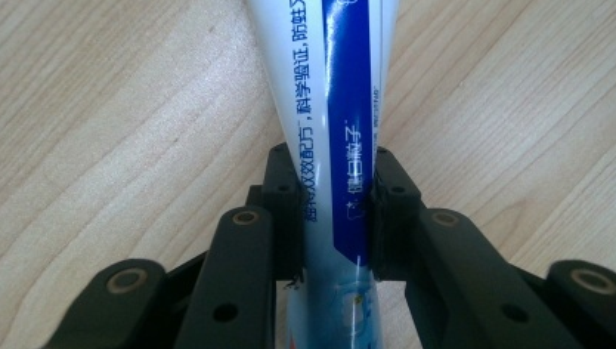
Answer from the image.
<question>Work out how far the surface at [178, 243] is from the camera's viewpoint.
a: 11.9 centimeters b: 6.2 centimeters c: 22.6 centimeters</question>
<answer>a</answer>
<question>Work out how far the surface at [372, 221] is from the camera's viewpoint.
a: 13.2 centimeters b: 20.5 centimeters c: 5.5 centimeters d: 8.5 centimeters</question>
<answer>d</answer>
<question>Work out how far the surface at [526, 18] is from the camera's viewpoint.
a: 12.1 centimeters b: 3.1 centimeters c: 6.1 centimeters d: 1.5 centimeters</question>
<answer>a</answer>
